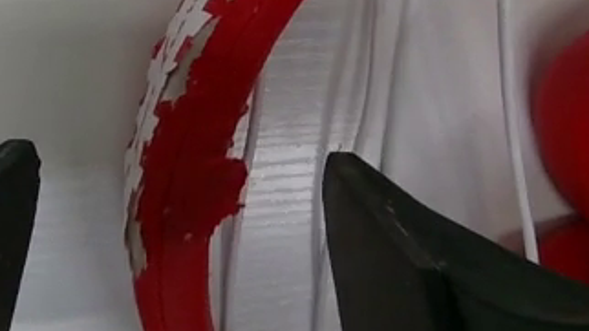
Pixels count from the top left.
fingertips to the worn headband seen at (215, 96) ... 1.8 centimeters.
